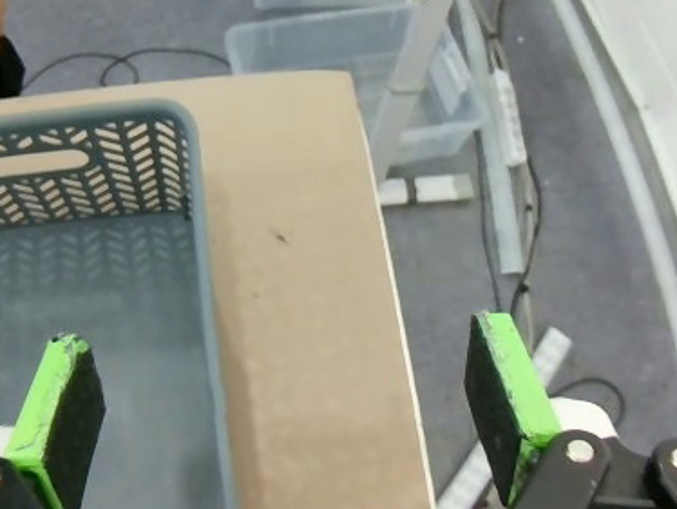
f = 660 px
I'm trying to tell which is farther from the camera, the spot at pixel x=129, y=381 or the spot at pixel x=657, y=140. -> The spot at pixel x=657, y=140.
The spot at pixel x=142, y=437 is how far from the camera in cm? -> 39.9 centimeters.
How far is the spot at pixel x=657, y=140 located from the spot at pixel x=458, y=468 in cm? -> 95.2 centimeters.
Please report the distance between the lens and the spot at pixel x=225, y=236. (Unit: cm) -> 45.2 centimeters.
